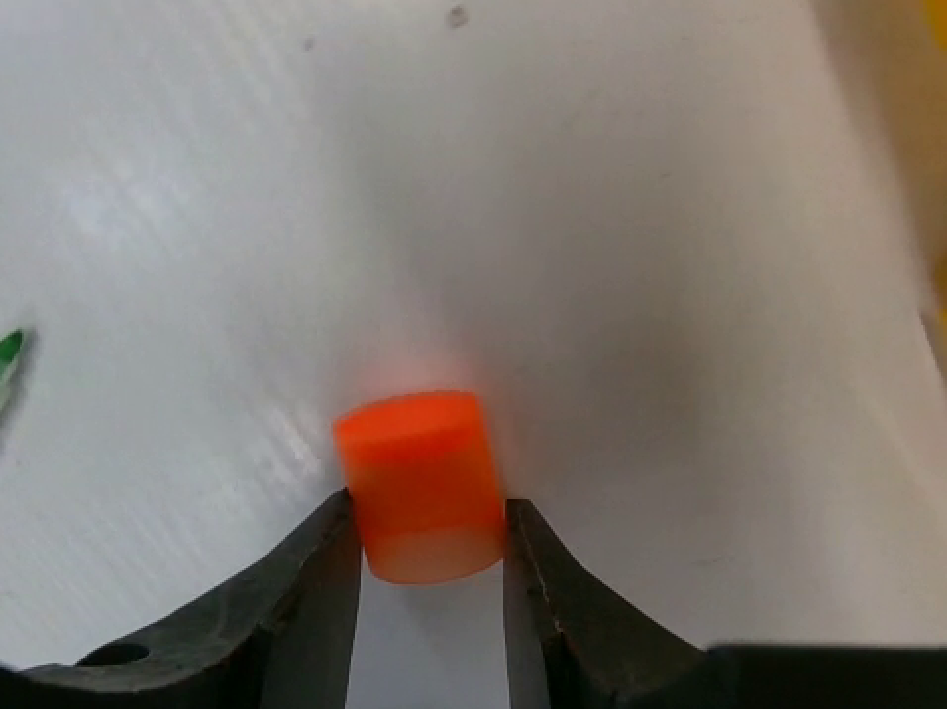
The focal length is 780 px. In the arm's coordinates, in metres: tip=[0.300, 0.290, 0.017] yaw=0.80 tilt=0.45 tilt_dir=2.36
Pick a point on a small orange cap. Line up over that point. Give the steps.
Small orange cap: at (420, 476)
Spot straight below the gripper: (430, 514)
Gap right in the picture ≈ -0.001 m
Gap up in the picture ≈ 0.011 m
Picture right, in the arm's axes = (cos(yaw), sin(yaw)) = (cos(0.80), sin(0.80)) = (0.697, 0.717)
Picture up, in the arm's axes = (-sin(yaw), cos(yaw)) = (-0.717, 0.697)
Move = gap right · picture right + gap up · picture up = -0.001 · (0.697, 0.717) + 0.011 · (-0.717, 0.697) = (-0.009, 0.007) m
Goal = tip + move = (0.300, 0.290) + (-0.009, 0.007) = (0.291, 0.297) m
Distance to move = √((-0.009)² + 0.007²) = 0.011 m
Already lined up (within 0.02 m)? 0.011 < 0.02, so yes
